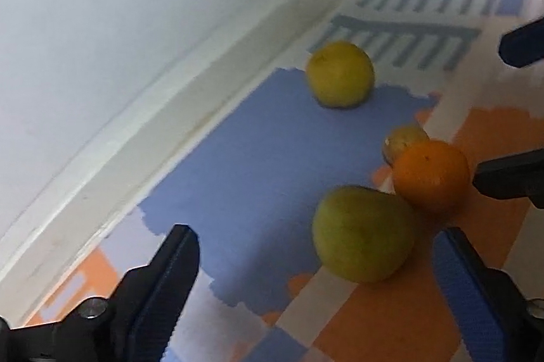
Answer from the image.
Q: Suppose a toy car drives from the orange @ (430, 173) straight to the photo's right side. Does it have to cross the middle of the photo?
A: No.
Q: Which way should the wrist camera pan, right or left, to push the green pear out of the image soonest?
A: Left.
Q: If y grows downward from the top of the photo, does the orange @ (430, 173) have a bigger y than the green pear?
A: No.
